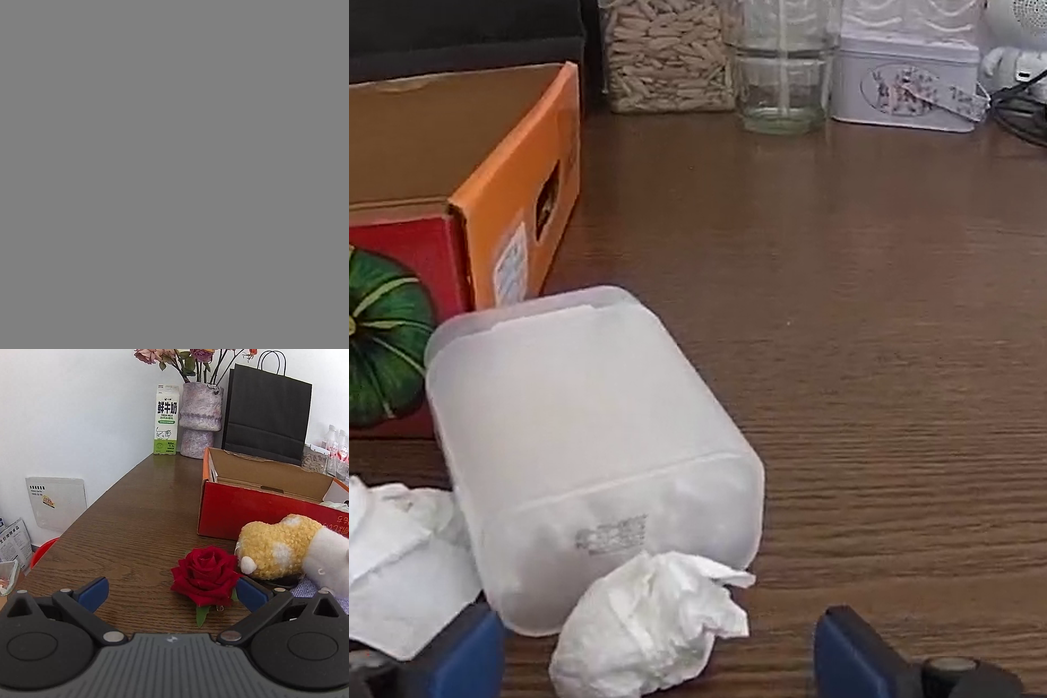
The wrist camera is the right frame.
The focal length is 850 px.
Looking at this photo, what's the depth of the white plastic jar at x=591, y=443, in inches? 7.1 inches
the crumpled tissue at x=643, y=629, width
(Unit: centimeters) 2.6 centimeters
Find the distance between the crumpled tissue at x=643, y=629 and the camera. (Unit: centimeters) 15.9 centimeters
